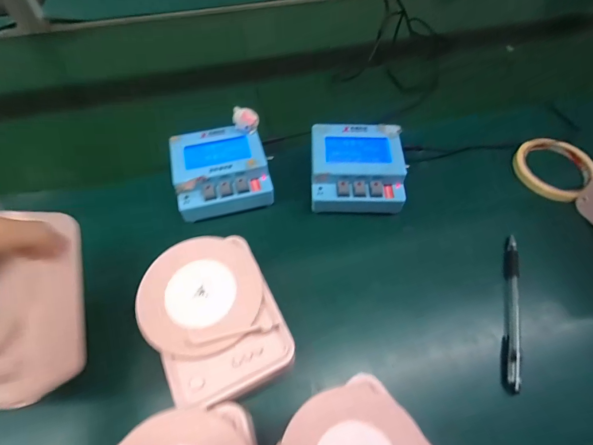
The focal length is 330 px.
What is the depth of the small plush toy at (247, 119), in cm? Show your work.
Opposite edges: (246, 107), (246, 132)
Actual span ≈ 2.9 cm
Span in pixels = 132 - 107 = 25 px
Distance from the camera = focal length · actual span / span in pixels = 330 · 2.9 / 25 = 38.3 cm
